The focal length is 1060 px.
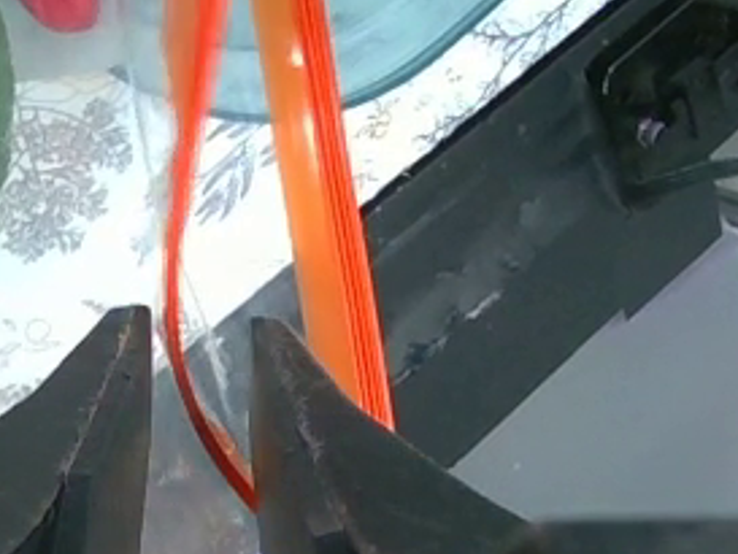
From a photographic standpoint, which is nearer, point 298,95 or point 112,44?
point 298,95

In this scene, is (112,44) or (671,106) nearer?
(112,44)

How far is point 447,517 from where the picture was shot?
7.9 cm

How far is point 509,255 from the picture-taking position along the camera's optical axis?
404mm

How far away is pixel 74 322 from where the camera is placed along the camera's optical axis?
298 millimetres

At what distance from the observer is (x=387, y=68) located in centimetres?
33.9

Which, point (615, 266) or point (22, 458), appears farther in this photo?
point (615, 266)

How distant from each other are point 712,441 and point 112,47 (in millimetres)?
377

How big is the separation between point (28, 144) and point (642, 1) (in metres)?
0.242

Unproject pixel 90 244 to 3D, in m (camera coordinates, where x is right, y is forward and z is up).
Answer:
(-0.079, 0.293, 0.009)

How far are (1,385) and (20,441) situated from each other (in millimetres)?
212

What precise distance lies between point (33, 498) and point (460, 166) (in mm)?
306

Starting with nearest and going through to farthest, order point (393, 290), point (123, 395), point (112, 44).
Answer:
point (123, 395), point (112, 44), point (393, 290)

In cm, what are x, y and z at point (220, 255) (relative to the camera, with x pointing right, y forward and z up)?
(-4.6, 32.2, 0.7)

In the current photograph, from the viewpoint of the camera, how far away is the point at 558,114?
1.301 feet

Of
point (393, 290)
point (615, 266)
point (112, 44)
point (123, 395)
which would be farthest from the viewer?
point (615, 266)

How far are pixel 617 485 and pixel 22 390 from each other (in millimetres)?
300

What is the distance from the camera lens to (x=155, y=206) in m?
0.301

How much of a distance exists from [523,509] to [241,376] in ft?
0.560

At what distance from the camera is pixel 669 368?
0.497 metres

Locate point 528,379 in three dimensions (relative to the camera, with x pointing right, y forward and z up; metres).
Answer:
(0.061, 0.435, -0.040)

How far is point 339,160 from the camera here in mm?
158

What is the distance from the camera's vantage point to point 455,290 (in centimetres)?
39.2
